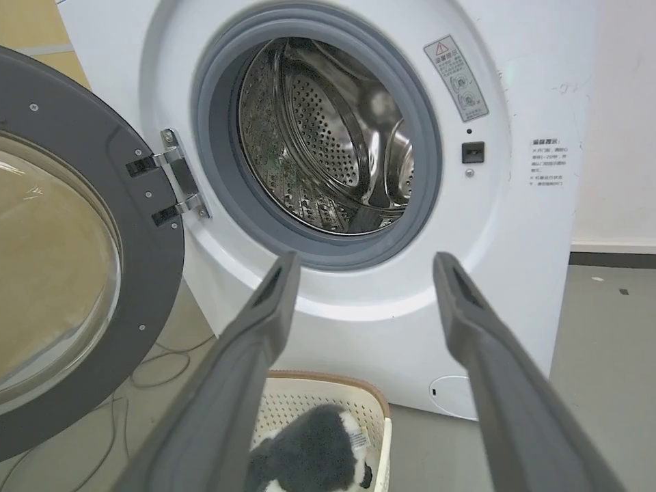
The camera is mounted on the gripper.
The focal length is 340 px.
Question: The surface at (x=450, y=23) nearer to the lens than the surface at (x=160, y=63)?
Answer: Yes.

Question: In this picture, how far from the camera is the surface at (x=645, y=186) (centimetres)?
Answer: 66.8cm.

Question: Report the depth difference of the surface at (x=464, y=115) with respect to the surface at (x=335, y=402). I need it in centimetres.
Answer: -22.4cm.

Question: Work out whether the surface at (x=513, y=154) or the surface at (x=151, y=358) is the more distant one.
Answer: The surface at (x=151, y=358).

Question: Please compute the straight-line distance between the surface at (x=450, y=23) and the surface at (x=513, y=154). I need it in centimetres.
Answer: 13.2cm.

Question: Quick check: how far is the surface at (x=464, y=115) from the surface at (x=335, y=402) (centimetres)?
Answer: 46.2cm.

